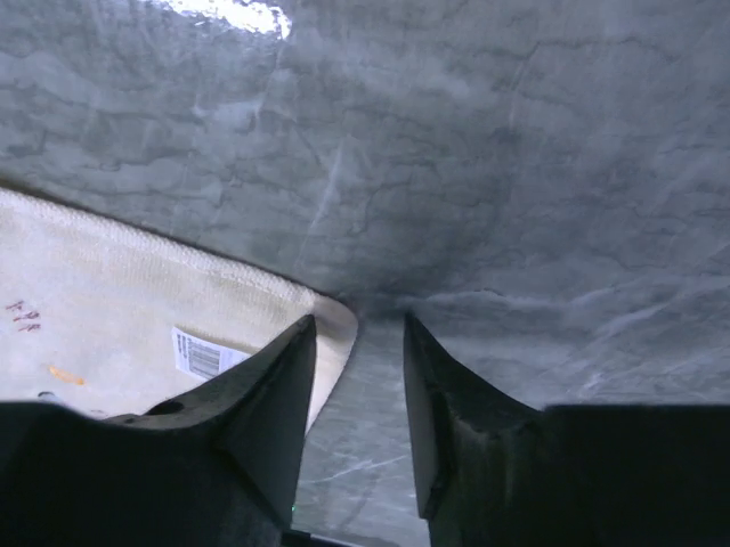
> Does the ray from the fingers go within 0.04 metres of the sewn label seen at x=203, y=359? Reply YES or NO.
NO
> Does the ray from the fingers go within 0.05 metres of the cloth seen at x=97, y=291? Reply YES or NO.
NO
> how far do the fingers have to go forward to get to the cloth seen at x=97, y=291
1.7 centimetres more.
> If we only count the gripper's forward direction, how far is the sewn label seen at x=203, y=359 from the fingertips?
0.6 centimetres ahead.
